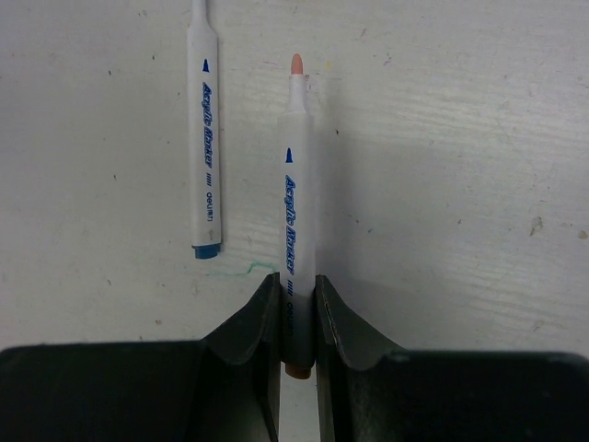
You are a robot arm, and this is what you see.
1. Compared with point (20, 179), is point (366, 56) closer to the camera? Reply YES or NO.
YES
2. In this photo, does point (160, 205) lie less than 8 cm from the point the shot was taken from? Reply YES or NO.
NO
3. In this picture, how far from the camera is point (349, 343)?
8.2 cm
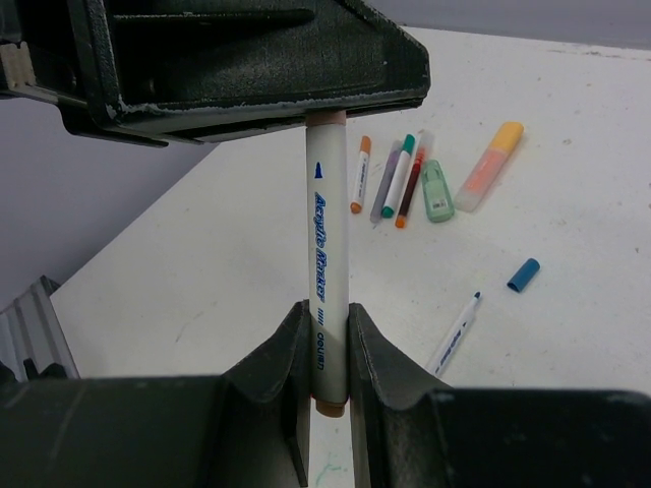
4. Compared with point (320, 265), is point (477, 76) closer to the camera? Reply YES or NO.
NO
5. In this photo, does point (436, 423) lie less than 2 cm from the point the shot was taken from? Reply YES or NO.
NO
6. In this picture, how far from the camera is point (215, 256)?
50.2 cm
